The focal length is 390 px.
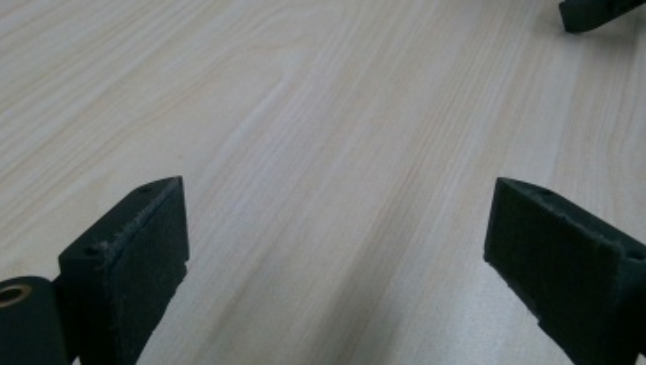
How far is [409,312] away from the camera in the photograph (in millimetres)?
131

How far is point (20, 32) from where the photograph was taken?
0.175 metres

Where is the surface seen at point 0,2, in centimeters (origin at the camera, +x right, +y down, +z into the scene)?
(-16.5, -9.2, 18.4)

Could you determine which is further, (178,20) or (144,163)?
(178,20)

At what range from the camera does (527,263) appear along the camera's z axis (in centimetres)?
8.3

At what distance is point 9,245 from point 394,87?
0.165m

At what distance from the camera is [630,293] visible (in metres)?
0.065

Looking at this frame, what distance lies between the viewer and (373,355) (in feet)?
0.403

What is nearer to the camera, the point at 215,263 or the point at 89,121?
the point at 215,263

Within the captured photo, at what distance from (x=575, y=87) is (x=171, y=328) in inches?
8.28

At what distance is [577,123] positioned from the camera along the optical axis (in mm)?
183

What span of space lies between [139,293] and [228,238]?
6.7cm

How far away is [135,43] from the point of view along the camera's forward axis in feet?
0.586

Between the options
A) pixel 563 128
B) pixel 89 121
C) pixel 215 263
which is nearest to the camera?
pixel 215 263

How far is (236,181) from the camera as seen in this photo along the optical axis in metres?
0.147

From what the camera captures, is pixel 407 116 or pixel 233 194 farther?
pixel 407 116

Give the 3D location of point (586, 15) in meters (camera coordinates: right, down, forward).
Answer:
(0.135, -0.086, 0.201)

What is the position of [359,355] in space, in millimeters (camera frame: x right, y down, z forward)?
(11, 54, 122)

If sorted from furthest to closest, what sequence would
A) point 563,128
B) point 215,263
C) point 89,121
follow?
point 563,128 > point 89,121 > point 215,263

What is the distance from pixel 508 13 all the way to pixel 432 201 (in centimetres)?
13.8

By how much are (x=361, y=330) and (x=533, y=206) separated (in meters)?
0.069

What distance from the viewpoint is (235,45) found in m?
0.184
